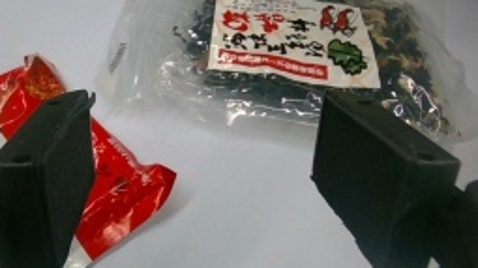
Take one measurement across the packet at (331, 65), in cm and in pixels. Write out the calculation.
True size ≈ 27.7 cm
Edges: (117, 26), (471, 92)
Size in the image = √((471 - 117)² + (92 - 26)²) = 360 px
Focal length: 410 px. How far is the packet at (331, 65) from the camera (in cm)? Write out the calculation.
Depth = focal length × true size / size in the image = 410 × 27.7 / 360 = 31.5 cm
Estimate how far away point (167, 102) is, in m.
0.277
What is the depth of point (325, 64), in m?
0.293
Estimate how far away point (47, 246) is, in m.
0.078
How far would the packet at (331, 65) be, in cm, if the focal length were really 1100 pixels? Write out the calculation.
Depth = focal length × true size / size in the image = 1100 × 27.7 / 360 = 84.6 cm
